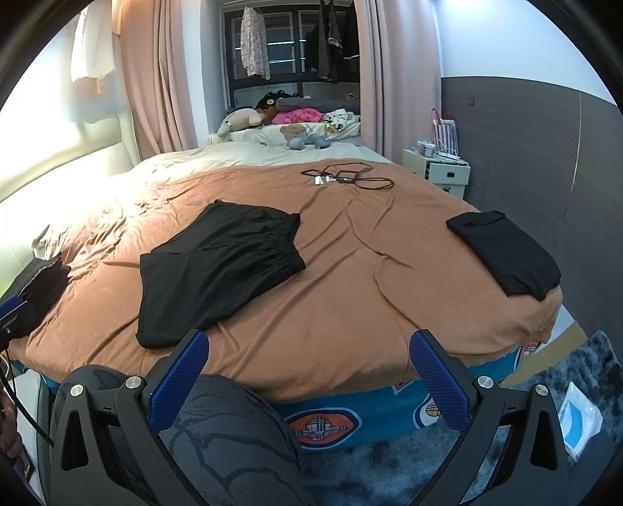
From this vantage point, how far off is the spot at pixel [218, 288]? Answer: Estimated at 331 mm.
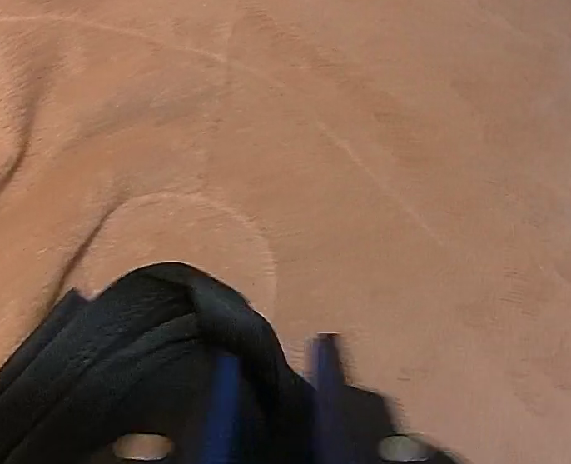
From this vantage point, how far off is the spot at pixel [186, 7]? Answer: Estimated at 178 mm.
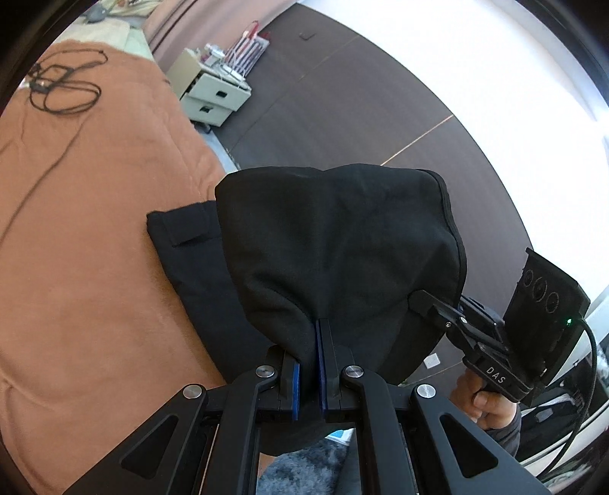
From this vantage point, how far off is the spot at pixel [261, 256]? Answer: Estimated at 104 mm.
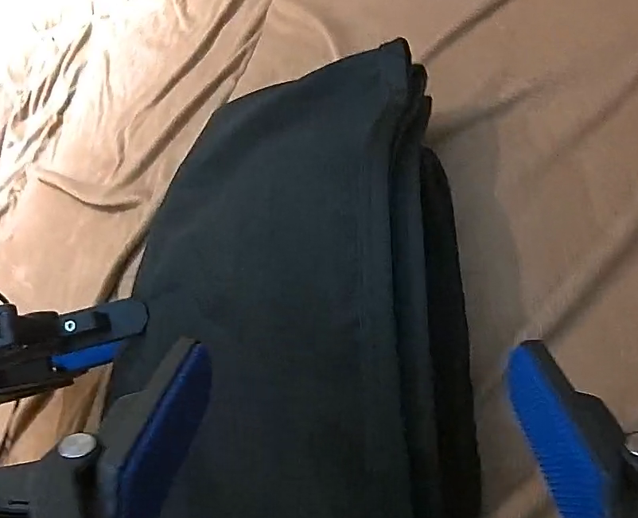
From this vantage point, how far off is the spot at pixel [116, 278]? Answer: Estimated at 353 mm.
